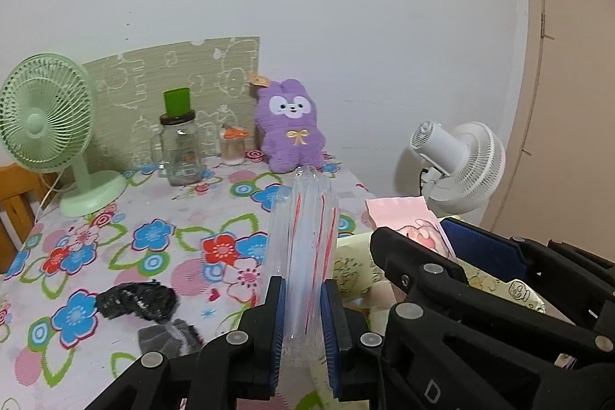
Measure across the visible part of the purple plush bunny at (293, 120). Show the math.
Physical span ≈ 13.3 cm
Edges: (255, 126), (316, 117)
Span in pixels = √((316 - 255)² + (126 - 117)²) = 62 px
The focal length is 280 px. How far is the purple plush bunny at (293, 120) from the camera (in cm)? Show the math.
Distance from the camera = focal length · physical span / span in pixels = 280 · 13.3 / 62 = 60.1 cm
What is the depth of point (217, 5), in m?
0.46
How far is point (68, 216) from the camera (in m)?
0.41
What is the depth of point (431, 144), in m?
0.64
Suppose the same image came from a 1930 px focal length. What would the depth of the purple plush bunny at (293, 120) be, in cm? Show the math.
Distance from the camera = focal length · physical span / span in pixels = 1930 · 13.3 / 62 = 414.0 cm
